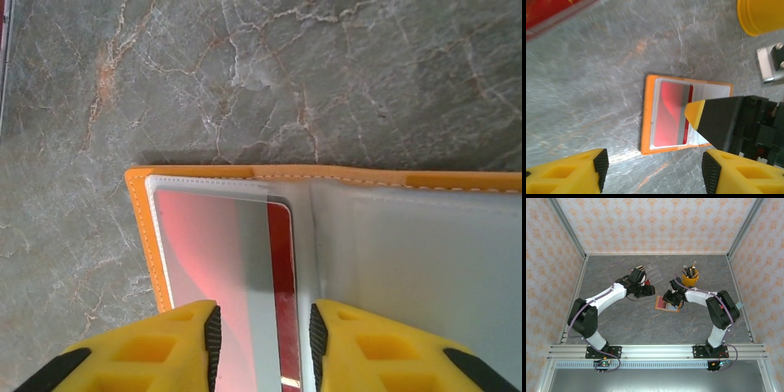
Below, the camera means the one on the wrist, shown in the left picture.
Query: Using the camera on the wrist, should the hand be nudged up or down to point right at the card holder near <424, 261>?
Result: Up
Query: How much up or down, in tool terms, separates the jaws' aim from the red card near <214, 253>? Answer in cm.
Result: Up: 0.9 centimeters
Query: How far ahead along the tool axis is the red card near <214, 253> from the TCP? Answer in cm.
Result: 1.7 centimeters
Query: How much distance separates the camera from the card holder near <424, 261>? Answer in cm.
Result: 7.2 centimeters
Query: Right or left: which way to slide the gripper toward the red card near <214, 253>?
Result: Left
